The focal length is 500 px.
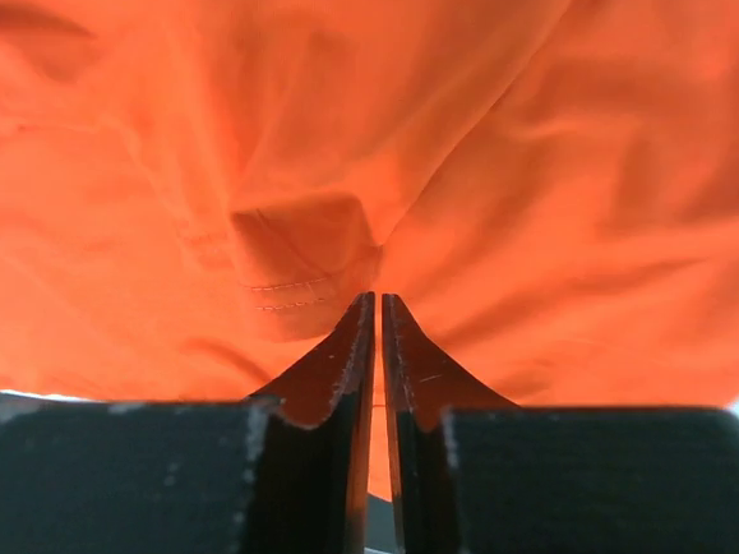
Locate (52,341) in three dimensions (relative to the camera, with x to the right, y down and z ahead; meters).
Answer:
(-0.201, 0.041, 0.318)

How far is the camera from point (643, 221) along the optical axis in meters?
0.144

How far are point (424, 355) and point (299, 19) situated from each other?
0.105 metres

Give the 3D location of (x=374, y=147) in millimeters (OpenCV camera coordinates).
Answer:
(2, -39, 151)

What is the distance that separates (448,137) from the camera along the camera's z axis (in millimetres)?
147

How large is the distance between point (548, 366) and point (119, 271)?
0.206m

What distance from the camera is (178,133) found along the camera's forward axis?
0.595 feet

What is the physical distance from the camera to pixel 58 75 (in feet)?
0.566

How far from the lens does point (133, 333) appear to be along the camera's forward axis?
0.281 meters

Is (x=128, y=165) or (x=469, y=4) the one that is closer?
(x=469, y=4)

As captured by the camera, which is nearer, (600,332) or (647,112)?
(647,112)

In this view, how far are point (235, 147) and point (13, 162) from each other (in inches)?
4.85

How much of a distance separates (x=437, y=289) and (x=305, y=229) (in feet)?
0.184

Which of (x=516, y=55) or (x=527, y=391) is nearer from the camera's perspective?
(x=516, y=55)

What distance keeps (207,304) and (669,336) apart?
196 mm

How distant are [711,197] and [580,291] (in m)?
0.047

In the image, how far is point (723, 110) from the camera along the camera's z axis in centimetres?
12.1

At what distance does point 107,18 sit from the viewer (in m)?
0.160

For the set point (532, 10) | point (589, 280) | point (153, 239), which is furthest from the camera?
point (153, 239)

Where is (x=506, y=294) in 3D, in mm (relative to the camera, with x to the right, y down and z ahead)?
(48, 6, 175)

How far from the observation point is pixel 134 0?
152 mm

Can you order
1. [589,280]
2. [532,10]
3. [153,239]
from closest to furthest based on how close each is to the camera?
[532,10]
[589,280]
[153,239]

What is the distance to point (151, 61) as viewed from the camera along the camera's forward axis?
163mm
